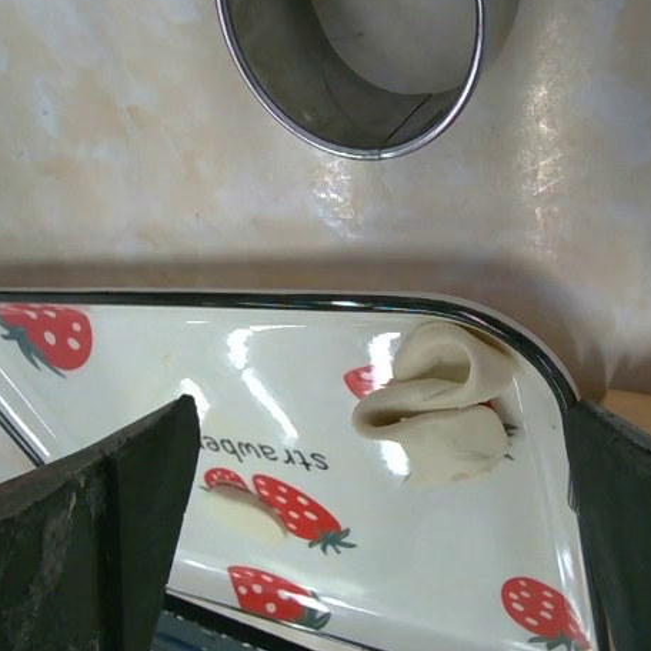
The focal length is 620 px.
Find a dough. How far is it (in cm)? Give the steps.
Pixel: (426, 413)
Endpoints: (392, 371), (504, 453)
Size in the image = sqrt((504 - 392)^2 + (453 - 371)^2) = 139 px
Actual size ≈ 5.2 cm
Depth = focal length * actual size / size in the image = 620 * 5.2 / 139 = 23.2 cm
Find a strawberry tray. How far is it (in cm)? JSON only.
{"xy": [430, 574], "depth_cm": 31.9}
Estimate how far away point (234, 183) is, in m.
0.209
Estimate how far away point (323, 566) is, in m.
0.362
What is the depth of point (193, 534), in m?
0.410
